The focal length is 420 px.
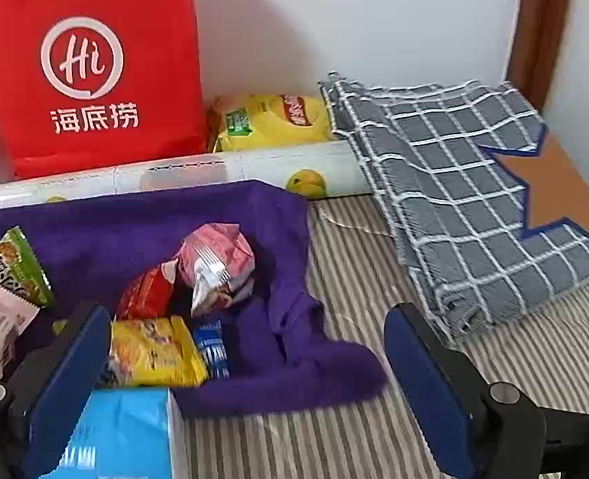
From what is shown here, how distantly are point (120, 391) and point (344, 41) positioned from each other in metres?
0.461

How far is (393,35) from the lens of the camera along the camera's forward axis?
492 mm

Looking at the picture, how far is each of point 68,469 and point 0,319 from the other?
0.144 m

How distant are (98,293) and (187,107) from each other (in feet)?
0.640

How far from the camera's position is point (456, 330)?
0.289m

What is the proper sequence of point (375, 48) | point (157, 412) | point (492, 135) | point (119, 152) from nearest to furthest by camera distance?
point (157, 412) < point (119, 152) < point (492, 135) < point (375, 48)

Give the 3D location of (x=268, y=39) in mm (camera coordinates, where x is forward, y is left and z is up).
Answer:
(466, 28, 239)

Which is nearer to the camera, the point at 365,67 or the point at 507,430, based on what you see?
the point at 507,430

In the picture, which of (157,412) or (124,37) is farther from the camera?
(124,37)

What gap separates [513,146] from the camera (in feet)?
1.424

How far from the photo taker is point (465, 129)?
44.9 centimetres

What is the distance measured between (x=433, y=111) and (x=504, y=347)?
28.1 cm

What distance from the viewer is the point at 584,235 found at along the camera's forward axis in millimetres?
359

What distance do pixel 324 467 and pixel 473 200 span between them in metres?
0.276

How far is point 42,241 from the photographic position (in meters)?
0.356

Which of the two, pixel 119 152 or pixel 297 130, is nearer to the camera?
pixel 119 152

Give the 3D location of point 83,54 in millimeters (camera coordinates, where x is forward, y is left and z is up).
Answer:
(327, 193, 169)

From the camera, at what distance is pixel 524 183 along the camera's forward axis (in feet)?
1.326

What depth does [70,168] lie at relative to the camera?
0.405 metres

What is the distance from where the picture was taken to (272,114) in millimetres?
470

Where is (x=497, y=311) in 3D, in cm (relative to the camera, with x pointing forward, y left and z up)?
(29.9, -15.9, -5.9)

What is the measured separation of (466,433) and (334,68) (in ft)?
1.670

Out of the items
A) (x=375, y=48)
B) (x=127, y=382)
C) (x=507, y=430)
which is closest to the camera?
(x=507, y=430)
